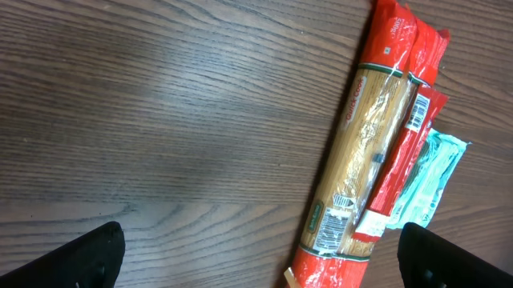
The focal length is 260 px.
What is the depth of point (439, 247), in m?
0.073
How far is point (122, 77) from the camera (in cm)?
18.1
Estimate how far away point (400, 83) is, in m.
0.228
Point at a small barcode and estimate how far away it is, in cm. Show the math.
Location: (419, 111)
Endpoints: (412, 129), (424, 97)
Apparent size = √((424 − 412)² + (129 − 97)²) = 34 px
True size ≈ 3.1 cm
Distance from the camera = focal length × true size / apparent size = 260 × 3.1 / 34 = 23.7 cm
